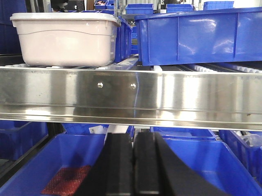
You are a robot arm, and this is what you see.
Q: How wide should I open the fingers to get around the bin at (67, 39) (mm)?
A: 157 mm
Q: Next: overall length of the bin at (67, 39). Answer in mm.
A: 283 mm
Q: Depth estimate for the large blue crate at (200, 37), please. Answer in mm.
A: 670 mm
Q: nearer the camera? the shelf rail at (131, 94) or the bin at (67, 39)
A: The shelf rail
